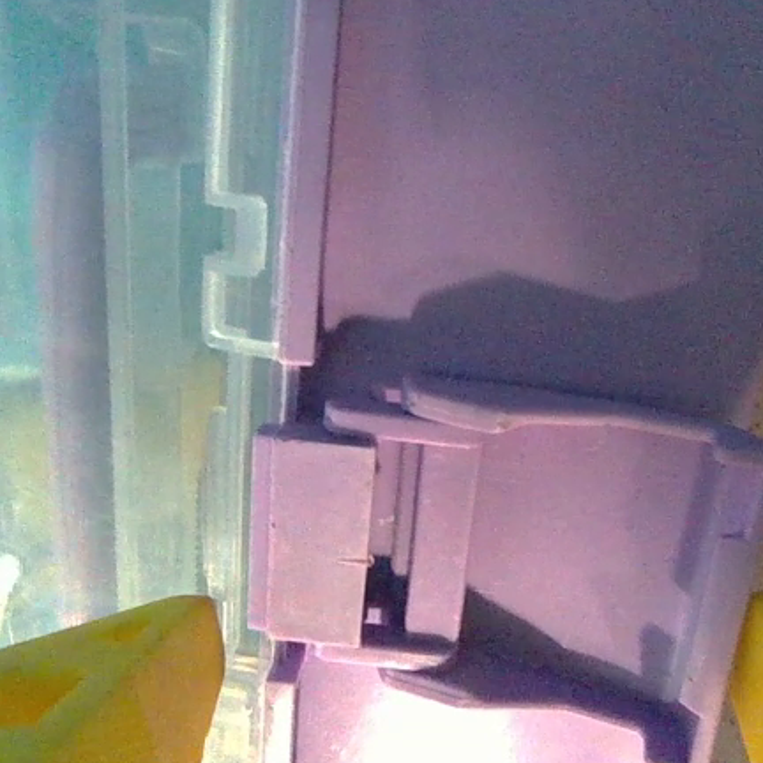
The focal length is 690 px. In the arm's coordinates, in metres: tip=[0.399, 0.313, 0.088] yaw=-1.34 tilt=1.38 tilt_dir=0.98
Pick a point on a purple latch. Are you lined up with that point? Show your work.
Purple latch: pixel (601, 543)
Going straight down, the gripper lands at: (472, 629)
Offset right in the image ≈ 0.014 m
Offset up in the image ≈ 0.010 m
Image right, in the arm's axes = (cos(yaw), sin(yaw)) = (cos(-1.34), sin(-1.34)) = (0.229, -0.973)
Image up, in the arm's axes = (-sin(yaw), cos(yaw)) = (0.973, 0.229)
Move = offset right * image right + offset up * image up = 0.014 * (0.229, -0.973) + 0.010 * (0.973, 0.229) = (0.013, -0.011) m
Goal = tip + move = (0.399, 0.313) + (0.013, -0.011) = (0.412, 0.302) m
Distance to move = sqrt(0.013^2 + (-0.011)^2) = 0.017 m
Lined up (within 0.02 m)? 0.017 < 0.02, so yes
